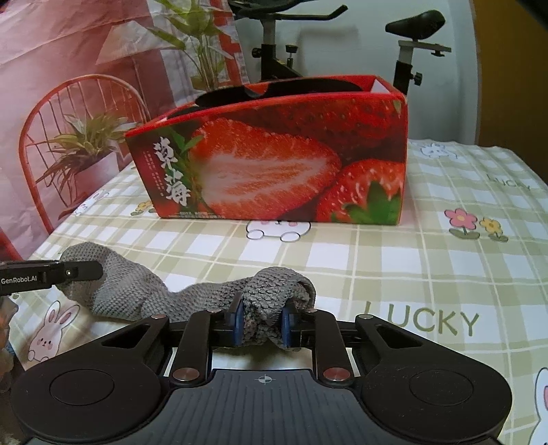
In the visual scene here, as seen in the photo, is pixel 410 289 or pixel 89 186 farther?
pixel 89 186

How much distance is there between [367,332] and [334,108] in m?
0.173

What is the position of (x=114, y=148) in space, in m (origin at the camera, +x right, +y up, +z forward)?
(-0.420, 0.258, 0.604)

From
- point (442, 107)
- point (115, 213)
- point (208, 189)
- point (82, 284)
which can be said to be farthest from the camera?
point (442, 107)

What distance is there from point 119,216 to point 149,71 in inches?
21.20

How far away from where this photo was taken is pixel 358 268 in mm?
204

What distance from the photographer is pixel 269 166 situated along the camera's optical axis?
0.775ft

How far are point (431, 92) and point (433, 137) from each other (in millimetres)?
230

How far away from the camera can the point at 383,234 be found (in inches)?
9.00

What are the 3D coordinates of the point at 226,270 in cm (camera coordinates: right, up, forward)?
(-3.4, -2.9, 23.8)

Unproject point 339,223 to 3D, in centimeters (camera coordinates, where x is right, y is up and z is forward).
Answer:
(7.9, 1.7, 25.5)

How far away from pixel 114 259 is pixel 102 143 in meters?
0.539

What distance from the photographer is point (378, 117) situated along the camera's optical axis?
0.171m

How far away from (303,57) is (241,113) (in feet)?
4.065

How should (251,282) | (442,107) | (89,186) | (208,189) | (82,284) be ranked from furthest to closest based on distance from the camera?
1. (442,107)
2. (89,186)
3. (208,189)
4. (82,284)
5. (251,282)

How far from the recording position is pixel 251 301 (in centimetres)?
12.3

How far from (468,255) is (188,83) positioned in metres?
0.903

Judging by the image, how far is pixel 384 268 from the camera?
19.7 cm

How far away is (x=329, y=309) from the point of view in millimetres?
181

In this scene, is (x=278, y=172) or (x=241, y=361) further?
(x=278, y=172)

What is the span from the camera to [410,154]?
353mm

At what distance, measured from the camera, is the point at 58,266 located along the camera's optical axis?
171mm

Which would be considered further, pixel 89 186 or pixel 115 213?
pixel 89 186
